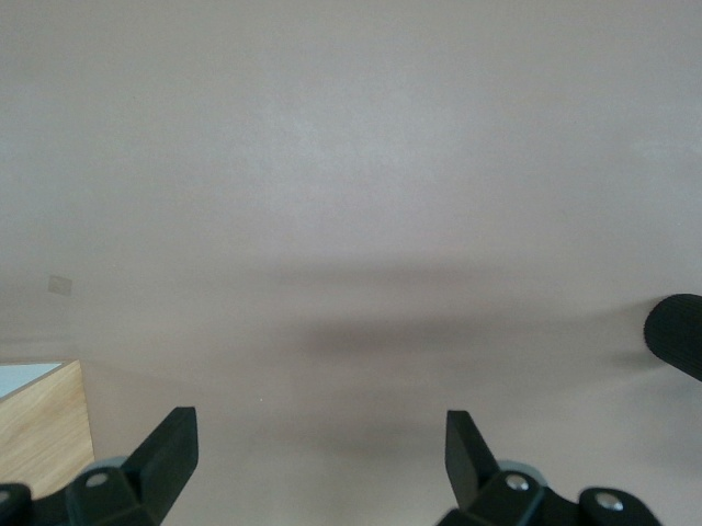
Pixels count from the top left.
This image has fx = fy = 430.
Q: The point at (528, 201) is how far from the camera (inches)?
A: 20.8 in
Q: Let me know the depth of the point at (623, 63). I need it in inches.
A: 19.7 in
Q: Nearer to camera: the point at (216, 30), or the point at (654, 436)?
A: the point at (216, 30)
